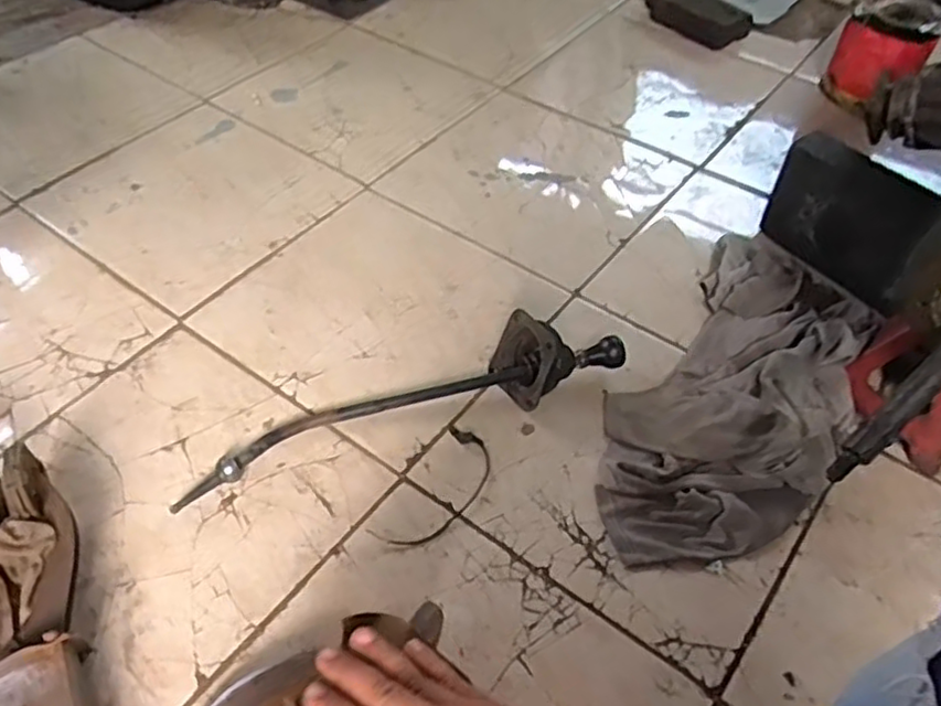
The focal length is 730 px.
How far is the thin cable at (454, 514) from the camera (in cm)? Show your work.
Edges: (480, 438), (400, 549)
True size ≈ 16.6 cm
Size in the image = √((480 - 400)² + (549 - 438)²) = 137 px
Distance from the camera = focal length · true size / size in the image = 730 · 16.6 / 137 = 88.5 cm
